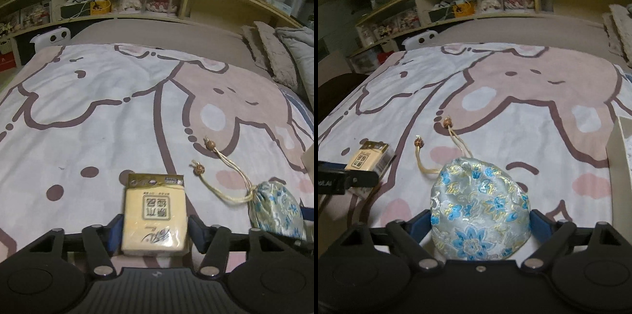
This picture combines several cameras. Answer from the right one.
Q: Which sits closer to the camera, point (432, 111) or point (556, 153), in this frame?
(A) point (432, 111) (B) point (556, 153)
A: B
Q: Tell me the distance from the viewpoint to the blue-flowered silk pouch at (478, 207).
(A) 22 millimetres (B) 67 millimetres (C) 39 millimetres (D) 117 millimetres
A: D
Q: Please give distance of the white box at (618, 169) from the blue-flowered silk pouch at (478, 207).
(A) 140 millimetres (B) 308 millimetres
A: A
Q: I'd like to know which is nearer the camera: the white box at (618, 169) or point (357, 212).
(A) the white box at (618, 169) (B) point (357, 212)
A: A
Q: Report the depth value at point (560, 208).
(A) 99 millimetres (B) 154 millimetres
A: B
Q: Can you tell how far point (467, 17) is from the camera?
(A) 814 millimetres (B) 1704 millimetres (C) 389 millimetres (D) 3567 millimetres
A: A
